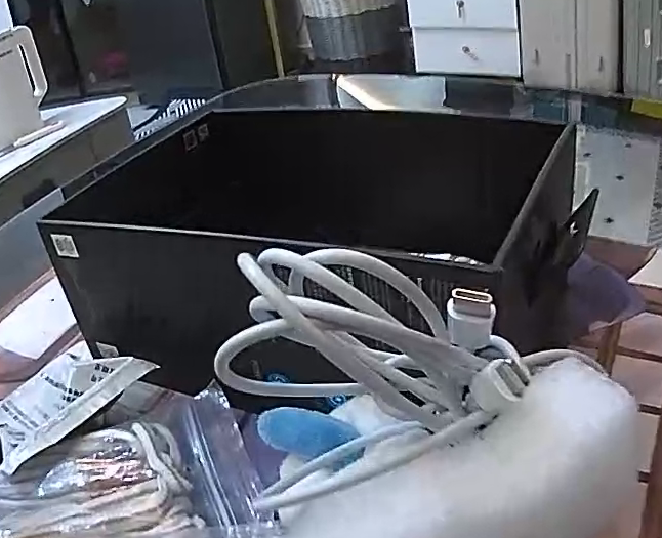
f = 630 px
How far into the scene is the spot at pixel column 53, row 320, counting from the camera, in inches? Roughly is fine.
12 inches.
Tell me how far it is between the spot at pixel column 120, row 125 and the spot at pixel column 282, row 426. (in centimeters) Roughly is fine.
111 centimeters.
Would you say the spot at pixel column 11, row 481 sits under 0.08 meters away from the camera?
No.
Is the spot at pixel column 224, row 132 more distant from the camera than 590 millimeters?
No.
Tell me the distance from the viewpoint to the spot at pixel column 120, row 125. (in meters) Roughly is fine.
1.16 meters.
